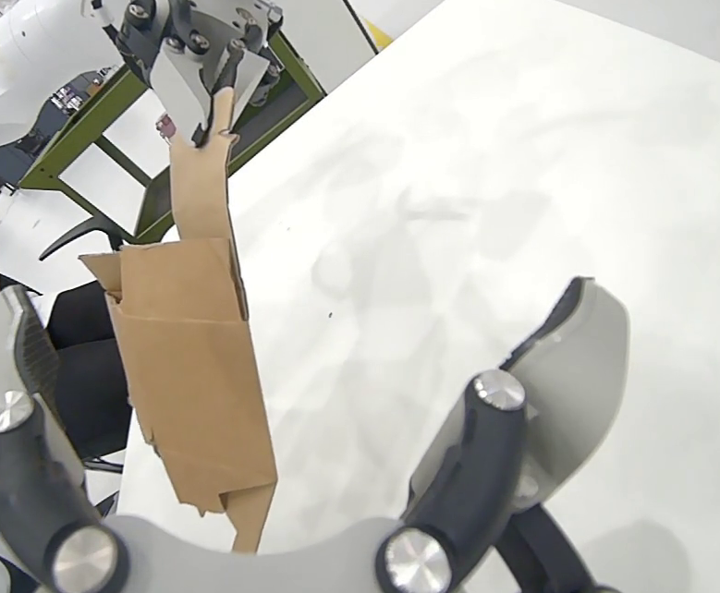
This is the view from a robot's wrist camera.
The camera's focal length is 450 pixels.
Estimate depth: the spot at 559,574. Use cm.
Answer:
I'd say 8.0 cm.
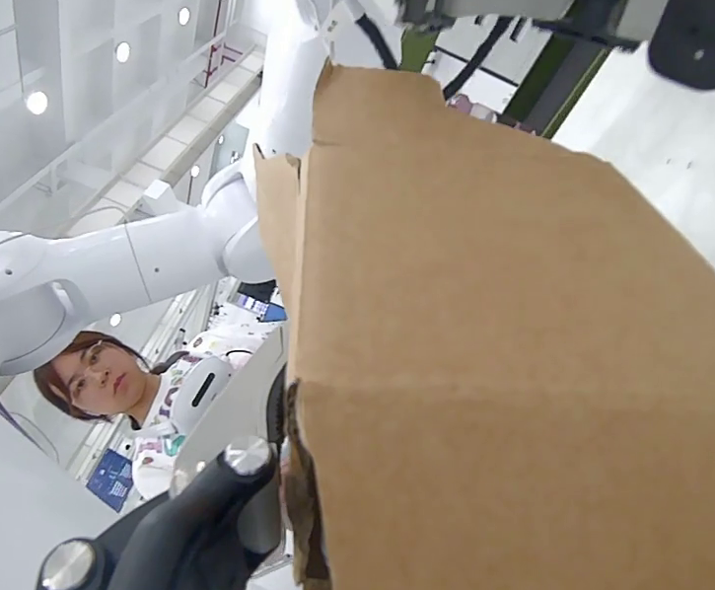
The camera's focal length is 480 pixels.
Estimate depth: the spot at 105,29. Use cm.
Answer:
I'd say 441.9 cm.
